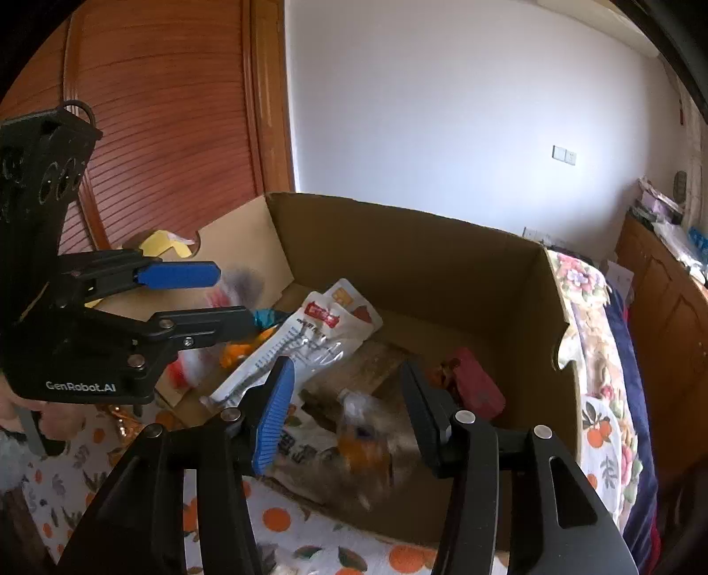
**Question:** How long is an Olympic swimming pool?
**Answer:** 50 metres

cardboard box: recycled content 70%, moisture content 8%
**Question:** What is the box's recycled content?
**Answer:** 70%

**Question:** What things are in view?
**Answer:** Black grippers with blue pads, an open cardboard box of packets, a fruit-print cloth, wooden furniture and a wall switch are in view.

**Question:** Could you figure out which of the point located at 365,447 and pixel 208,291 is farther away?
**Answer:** Pixel 208,291.

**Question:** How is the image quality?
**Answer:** The room is lit well enough to see clearly, but some items in and near the box are blurry.

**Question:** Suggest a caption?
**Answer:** Grippers reach toward an open box of packaged items in a bedroom-like room.

